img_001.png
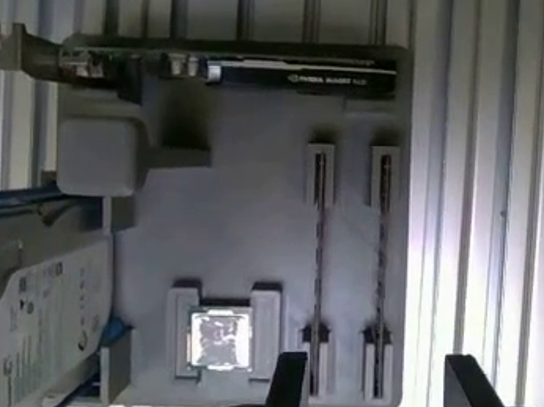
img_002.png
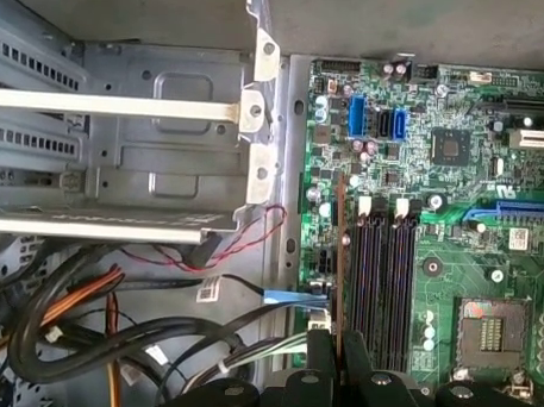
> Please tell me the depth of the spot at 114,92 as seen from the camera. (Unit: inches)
11.7
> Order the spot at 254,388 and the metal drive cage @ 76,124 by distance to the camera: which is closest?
spot at 254,388
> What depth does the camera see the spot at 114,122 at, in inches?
11.7
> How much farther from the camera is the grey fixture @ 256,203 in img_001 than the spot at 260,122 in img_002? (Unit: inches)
8.9
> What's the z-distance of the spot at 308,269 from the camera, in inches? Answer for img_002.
11.0
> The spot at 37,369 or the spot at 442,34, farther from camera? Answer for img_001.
spot at 442,34
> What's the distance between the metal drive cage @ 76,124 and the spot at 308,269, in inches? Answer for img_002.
6.3
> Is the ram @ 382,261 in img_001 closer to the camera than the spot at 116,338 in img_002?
nope
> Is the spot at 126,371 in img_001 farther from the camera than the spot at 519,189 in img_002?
yep
